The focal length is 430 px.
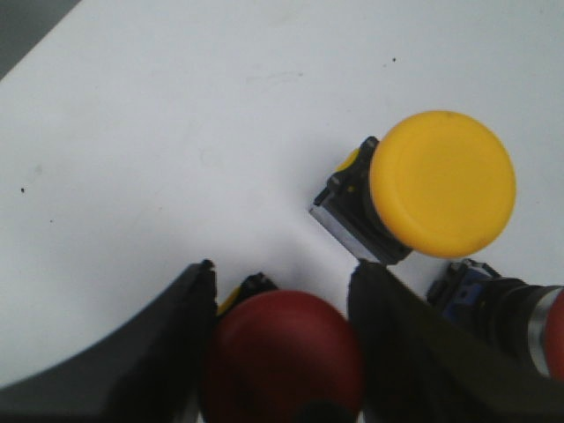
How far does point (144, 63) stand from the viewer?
185mm

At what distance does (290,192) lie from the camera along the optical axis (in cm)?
18.4

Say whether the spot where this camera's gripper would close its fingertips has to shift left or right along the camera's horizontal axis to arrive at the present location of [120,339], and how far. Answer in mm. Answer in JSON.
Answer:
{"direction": "left", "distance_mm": 27}

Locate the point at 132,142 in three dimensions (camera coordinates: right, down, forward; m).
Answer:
(-0.061, -0.021, 0.178)

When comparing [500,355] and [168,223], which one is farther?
[168,223]

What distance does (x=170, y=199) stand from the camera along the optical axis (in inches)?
6.94

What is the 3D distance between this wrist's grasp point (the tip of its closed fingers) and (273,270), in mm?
62

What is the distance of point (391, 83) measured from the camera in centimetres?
20.0

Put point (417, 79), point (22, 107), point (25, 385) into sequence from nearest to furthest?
point (25, 385)
point (22, 107)
point (417, 79)

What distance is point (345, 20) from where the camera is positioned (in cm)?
20.2

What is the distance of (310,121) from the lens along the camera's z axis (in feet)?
0.627

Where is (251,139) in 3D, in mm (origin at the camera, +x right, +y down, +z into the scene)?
(-13, -23, 186)

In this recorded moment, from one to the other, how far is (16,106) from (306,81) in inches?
4.68

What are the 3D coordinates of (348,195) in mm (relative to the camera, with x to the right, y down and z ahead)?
(22, 0, 146)

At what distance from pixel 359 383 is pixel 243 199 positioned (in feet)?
0.329

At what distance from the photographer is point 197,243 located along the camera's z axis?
0.175 meters

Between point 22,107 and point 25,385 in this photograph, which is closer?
point 25,385

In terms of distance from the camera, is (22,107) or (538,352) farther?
(22,107)

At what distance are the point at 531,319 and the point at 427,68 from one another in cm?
12.5

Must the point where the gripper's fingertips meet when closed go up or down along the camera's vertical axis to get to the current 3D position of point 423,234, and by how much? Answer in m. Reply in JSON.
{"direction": "up", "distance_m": 0.023}

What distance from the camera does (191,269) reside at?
0.351ft

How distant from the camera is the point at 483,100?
0.206 meters

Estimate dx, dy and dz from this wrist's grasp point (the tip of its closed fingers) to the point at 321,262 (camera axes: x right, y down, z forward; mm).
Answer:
(17, -4, 65)

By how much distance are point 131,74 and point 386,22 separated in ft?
0.387

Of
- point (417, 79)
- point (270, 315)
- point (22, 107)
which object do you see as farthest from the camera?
point (417, 79)

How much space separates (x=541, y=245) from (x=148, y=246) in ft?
0.562
